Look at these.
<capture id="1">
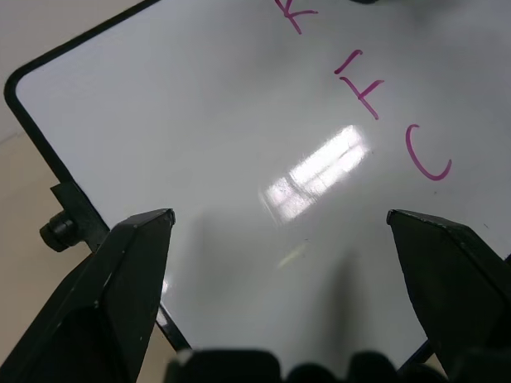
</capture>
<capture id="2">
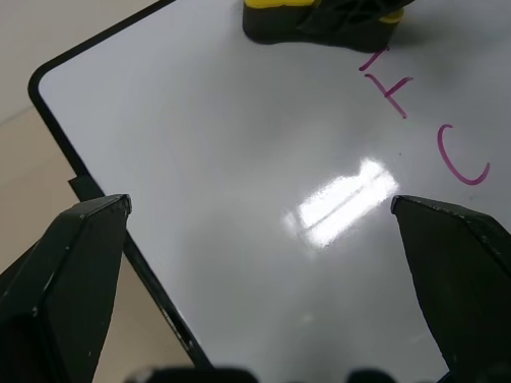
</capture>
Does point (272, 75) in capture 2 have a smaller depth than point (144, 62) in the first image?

no

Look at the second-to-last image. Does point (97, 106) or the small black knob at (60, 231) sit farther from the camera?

point (97, 106)

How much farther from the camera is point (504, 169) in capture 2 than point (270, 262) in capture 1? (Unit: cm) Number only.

4.1

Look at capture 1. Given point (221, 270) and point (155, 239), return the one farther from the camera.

point (221, 270)

